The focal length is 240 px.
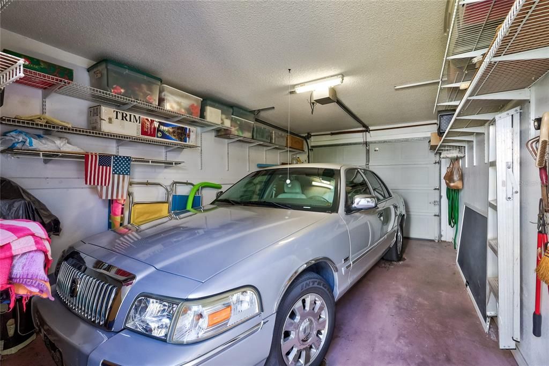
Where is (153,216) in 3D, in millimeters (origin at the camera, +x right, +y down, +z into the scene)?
(-1667, 460, 3244)

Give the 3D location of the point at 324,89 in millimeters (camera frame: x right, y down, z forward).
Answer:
(688, -1283, 3242)

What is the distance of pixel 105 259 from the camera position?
4.22 ft

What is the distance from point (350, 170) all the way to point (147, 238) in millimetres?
2076

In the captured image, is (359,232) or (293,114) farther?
(293,114)

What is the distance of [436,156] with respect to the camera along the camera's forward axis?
547 cm

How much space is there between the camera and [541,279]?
1.24 metres

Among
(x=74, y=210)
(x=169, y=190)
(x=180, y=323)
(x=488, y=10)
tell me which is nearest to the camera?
(x=180, y=323)

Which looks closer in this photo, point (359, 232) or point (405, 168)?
point (359, 232)

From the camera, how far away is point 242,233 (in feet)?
4.99

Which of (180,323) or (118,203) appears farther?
(118,203)

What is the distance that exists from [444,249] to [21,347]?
611 cm

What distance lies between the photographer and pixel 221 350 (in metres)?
1.00

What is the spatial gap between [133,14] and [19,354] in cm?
282

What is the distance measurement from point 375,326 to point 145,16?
11.0 feet

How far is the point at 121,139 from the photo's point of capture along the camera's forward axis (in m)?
2.83

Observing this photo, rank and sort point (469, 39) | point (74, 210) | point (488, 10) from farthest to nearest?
point (74, 210)
point (469, 39)
point (488, 10)

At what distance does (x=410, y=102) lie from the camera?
160 inches

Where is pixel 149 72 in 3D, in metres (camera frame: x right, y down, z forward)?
(-1.54, -1.36, 2.91)

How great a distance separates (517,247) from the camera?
1.72 meters

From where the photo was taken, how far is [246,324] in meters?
1.10

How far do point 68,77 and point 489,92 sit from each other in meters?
3.77

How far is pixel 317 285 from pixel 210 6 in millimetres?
2182
